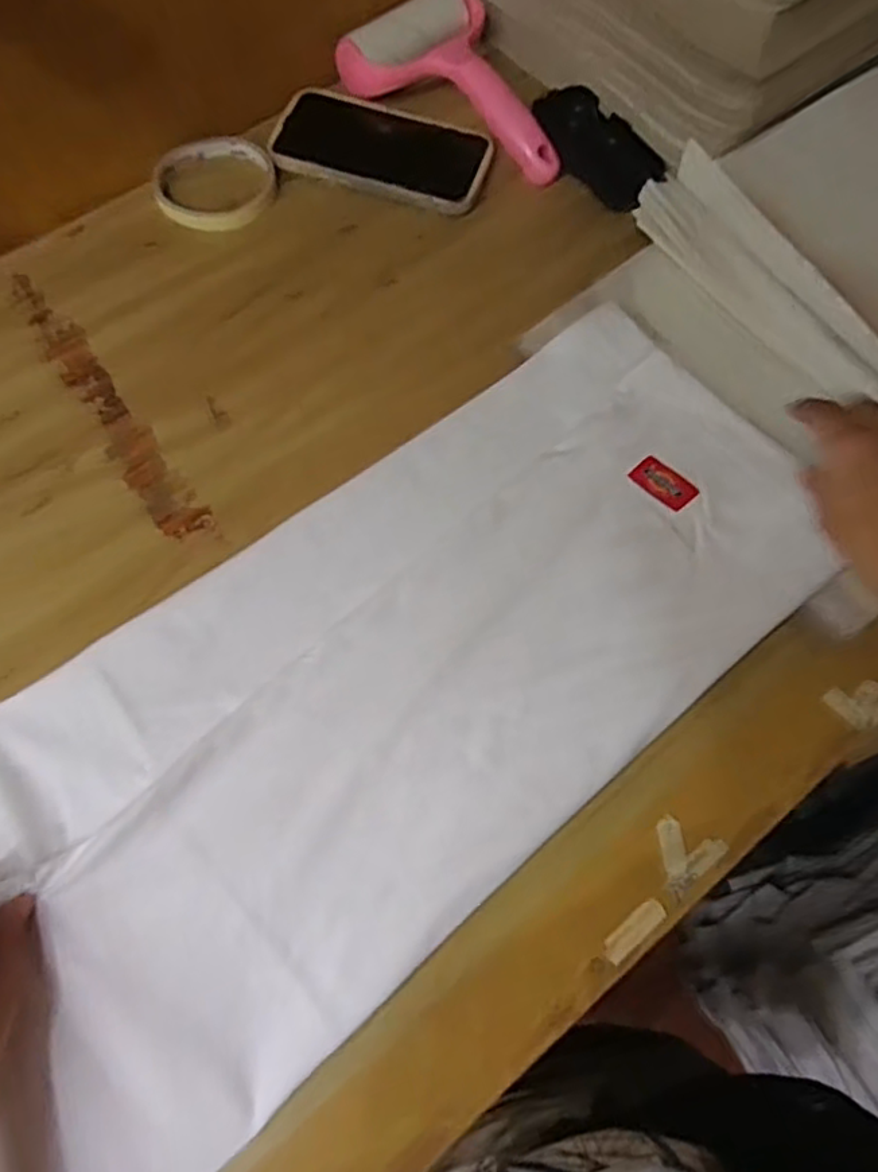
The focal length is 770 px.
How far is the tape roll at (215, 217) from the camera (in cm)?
56.4
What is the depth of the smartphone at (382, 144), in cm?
58.3
